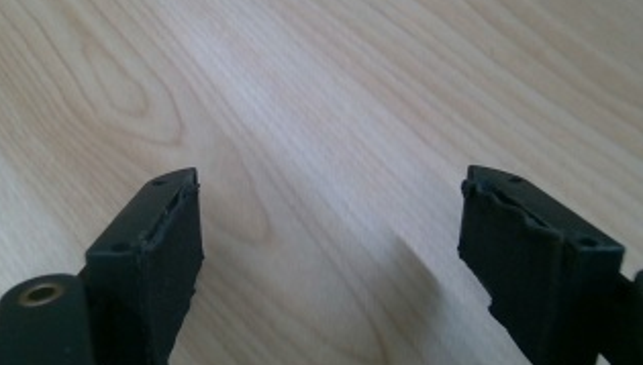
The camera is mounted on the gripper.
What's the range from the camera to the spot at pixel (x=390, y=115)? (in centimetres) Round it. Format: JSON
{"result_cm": 13}
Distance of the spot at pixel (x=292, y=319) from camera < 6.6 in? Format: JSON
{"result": true}
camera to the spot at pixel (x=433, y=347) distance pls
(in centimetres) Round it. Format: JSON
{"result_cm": 11}
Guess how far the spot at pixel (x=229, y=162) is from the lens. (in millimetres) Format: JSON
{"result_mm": 119}
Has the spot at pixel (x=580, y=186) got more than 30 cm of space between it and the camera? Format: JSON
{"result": false}
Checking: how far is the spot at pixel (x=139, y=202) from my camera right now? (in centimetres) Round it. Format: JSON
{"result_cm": 7}
